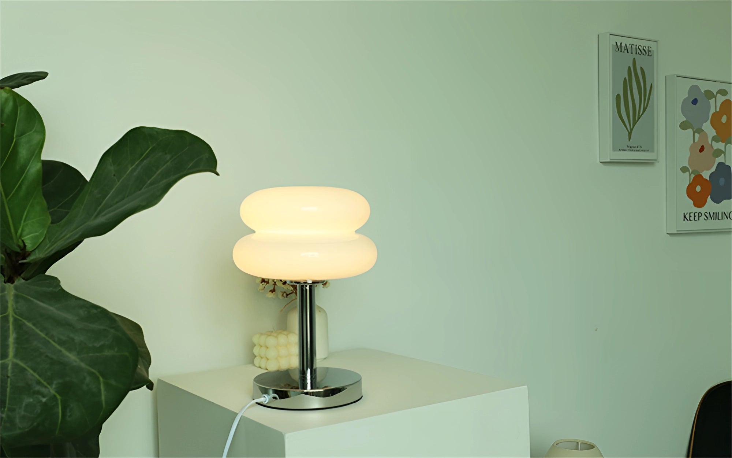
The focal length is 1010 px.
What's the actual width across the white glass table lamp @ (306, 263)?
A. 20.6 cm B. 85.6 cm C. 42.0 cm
A.

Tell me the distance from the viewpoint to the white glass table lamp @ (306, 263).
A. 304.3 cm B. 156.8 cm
B.

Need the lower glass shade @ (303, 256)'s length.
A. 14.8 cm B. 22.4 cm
B.

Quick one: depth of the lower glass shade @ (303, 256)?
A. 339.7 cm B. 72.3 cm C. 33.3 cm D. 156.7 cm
D.

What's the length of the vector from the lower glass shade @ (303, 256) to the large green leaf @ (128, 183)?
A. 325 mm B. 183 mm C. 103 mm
A.

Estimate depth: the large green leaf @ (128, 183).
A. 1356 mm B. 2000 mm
A.

